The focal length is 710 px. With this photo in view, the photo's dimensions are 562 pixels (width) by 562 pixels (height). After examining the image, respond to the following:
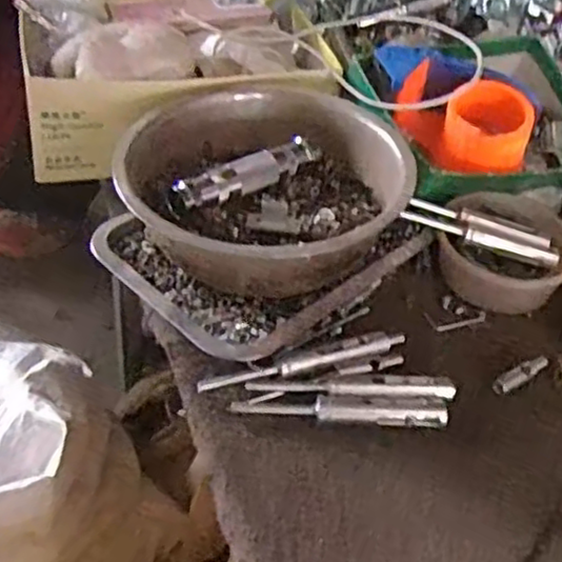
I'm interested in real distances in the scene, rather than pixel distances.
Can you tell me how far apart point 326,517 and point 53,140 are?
38.9cm

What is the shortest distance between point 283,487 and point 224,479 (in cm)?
3.7

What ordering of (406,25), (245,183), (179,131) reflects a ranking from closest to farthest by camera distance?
(245,183) < (179,131) < (406,25)

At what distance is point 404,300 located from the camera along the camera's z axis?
0.582 meters

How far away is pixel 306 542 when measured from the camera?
429mm

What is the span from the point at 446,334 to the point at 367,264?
0.081m

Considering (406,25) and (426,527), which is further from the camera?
(406,25)

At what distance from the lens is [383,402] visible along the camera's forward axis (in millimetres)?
496

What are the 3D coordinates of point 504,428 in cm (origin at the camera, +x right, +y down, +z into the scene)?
(15.2, 9.8, 49.9)

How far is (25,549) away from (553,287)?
587 millimetres

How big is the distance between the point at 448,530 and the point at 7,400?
580mm

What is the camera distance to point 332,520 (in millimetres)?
440

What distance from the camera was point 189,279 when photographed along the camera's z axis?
0.549 m

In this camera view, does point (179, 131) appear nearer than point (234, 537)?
No

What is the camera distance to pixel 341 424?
48.3 centimetres

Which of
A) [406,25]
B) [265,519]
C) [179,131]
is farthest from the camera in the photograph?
[406,25]

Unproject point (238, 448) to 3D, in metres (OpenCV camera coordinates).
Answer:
(-0.027, 0.104, 0.469)

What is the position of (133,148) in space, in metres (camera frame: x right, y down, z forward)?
(-0.118, -0.107, 0.562)

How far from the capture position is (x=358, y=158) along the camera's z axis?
596mm

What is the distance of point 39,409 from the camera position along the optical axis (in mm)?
836

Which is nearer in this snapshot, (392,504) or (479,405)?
(392,504)

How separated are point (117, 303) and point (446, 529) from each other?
0.683 m

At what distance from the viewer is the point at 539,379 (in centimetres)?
53.3
